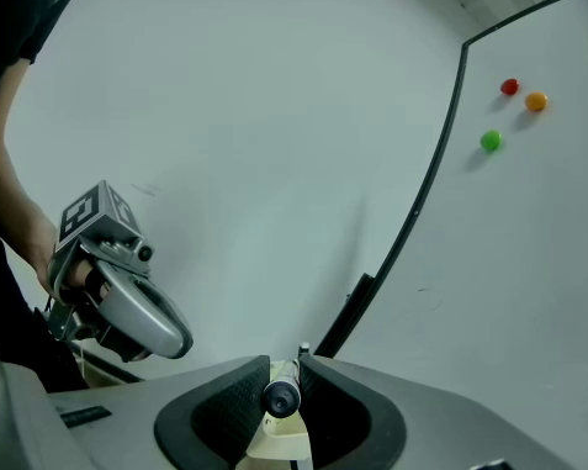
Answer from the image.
> Camera-to-spot at pixel (419, 221) range? [cm]
It's about 22.9 cm away.
> Camera-to-spot at pixel (313, 119) range? [cm]
It's about 61.0 cm away.
> Camera-to-spot at pixel (253, 200) range? [cm]
It's about 60.9 cm away.
> Camera-to-spot at pixel (204, 380) range? [cm]
It's about 5.7 cm away.
> Camera-to-spot at pixel (361, 362) range? [cm]
It's about 20.1 cm away.
> Camera-to-spot at pixel (337, 206) range? [cm]
It's about 66.1 cm away.
